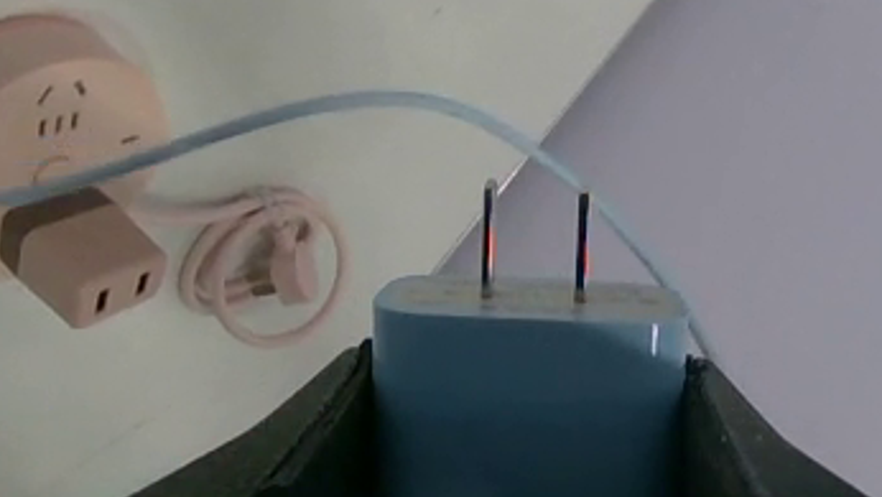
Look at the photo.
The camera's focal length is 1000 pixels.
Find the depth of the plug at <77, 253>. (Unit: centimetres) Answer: Approximately 36.5 centimetres
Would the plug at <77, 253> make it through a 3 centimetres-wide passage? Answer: No
